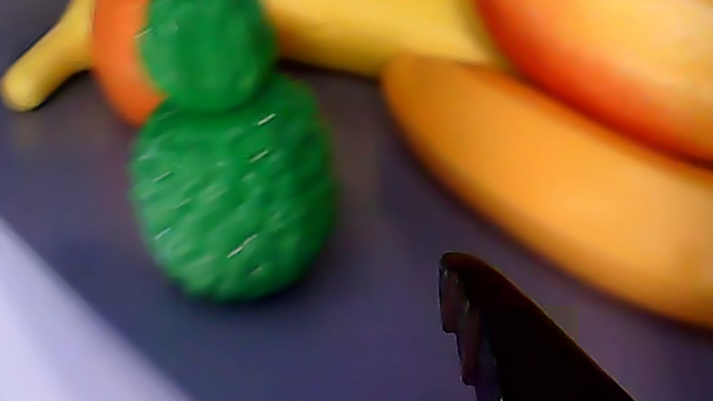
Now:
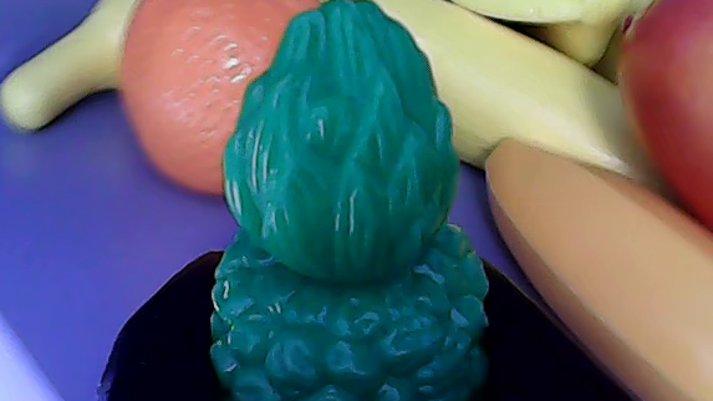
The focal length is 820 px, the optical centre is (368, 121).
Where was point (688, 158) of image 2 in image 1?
[513, 36]
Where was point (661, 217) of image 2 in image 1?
[499, 84]
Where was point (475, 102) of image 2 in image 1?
[372, 29]
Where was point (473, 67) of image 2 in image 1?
[367, 2]
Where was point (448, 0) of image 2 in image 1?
out of view
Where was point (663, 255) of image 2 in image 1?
[498, 110]
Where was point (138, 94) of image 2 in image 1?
[104, 61]
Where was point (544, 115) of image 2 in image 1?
[425, 29]
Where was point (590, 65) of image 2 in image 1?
out of view
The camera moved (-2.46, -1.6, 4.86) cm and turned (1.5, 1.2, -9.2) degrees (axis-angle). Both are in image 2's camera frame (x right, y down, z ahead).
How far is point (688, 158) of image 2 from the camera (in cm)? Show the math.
In image 1: (513, 36)
Lens distortion: too large to triangulate
Depth ≈ 14.2 cm
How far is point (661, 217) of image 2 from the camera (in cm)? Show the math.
In image 1: (499, 84)
Lens distortion: small
Corrected for the turn = (499, 84) rotated by (-1.5, -1.2, 9.2) degrees = (484, 125)
Parallax in x = 484 − 661 = -177 px
Pixels from centre = 484 − 368 = 116 px
Depth = (focal length × move right − pixels from centre × move ahead) ÷ parallax = (820 × (-2.46) − 116 × 4.86) ÷ (-177) = (-2017.2 − 563.76) ÷ (-177) = -2580.96 ÷ (-177) = 14.6 cm
